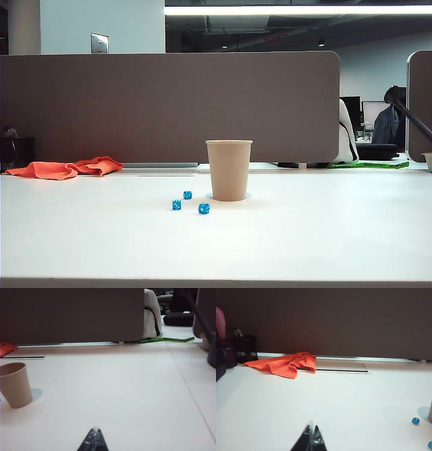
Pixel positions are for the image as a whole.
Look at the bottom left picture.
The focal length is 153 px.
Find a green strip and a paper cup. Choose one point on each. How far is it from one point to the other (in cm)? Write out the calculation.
Green strip: at (165, 339), depth ≈ 70.9 cm
Paper cup: at (14, 385), depth ≈ 34.2 cm
Difference in the image plane ≈ 49.7 cm
Depth difference = 70.9 − 34.2 = 36.7 cm
Straight-line distance = √(difference in the image plane² + depth difference²) = √(49.7² + 36.7²) = 61.8 cm
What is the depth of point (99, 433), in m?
0.287
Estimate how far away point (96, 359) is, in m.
0.591
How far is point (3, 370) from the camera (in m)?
0.375
